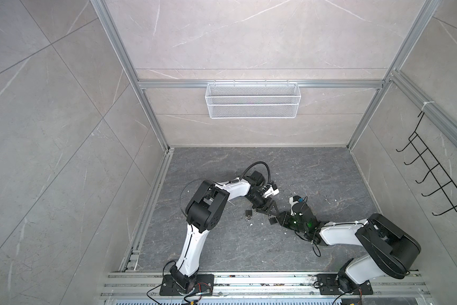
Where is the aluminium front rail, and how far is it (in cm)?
(233, 292), 74.2 cm
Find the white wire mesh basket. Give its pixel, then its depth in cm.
(222, 102), 90.3 cm
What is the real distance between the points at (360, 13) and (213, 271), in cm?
116.0
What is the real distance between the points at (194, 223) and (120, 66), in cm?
77.1
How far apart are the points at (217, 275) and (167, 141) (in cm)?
84.4
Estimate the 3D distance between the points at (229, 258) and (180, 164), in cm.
60.8
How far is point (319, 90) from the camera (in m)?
0.99
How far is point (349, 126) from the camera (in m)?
1.16
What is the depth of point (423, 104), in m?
0.72
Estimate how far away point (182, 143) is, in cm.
125.2
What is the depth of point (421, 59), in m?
0.77
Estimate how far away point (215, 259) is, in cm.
81.4
